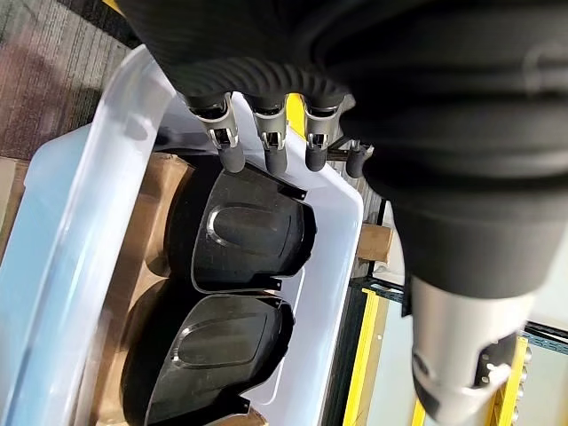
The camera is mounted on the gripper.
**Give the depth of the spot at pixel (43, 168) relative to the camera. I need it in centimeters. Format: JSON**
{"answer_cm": 29.9}

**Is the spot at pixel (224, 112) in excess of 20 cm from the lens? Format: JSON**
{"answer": false}

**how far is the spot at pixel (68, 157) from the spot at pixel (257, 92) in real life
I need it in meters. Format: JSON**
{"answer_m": 0.256}

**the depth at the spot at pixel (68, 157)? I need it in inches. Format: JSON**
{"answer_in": 10.1}

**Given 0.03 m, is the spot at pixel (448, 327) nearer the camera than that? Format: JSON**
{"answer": false}

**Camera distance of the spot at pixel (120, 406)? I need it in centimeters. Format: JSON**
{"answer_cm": 23.7}

